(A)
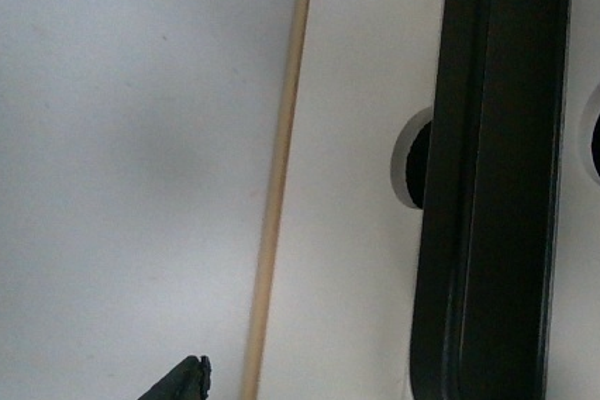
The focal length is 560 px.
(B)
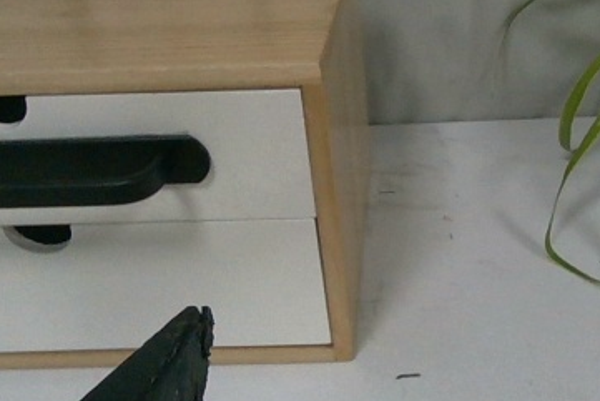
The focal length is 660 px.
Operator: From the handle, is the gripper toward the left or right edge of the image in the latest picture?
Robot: right
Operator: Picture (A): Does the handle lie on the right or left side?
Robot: right
